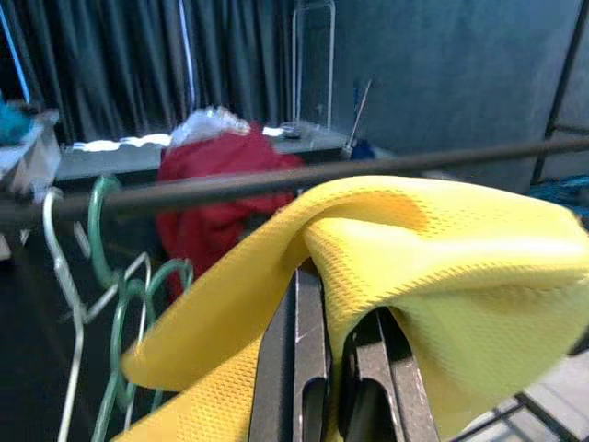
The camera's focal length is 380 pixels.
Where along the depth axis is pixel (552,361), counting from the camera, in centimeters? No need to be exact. 9 cm.
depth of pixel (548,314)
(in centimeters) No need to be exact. 9 cm.
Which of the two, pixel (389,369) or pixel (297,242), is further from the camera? Pixel (297,242).
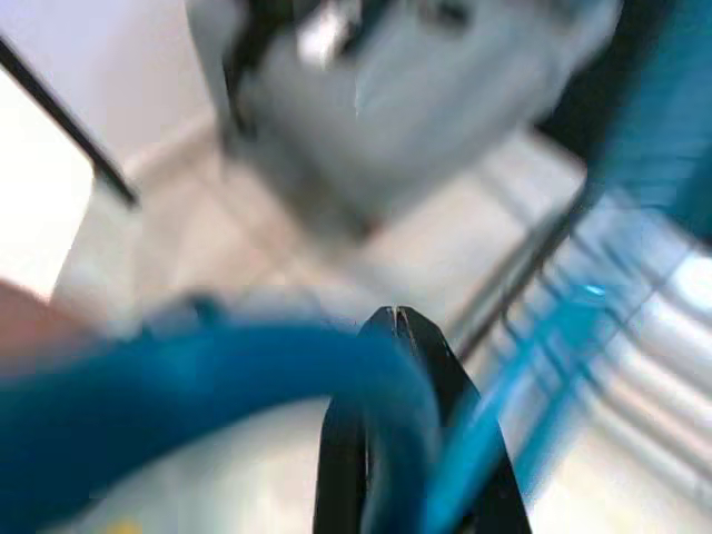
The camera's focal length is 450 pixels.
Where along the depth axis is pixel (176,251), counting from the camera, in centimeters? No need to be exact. 91 cm.
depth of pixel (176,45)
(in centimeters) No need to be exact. 83 cm.
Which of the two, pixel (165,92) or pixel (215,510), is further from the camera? Pixel (165,92).
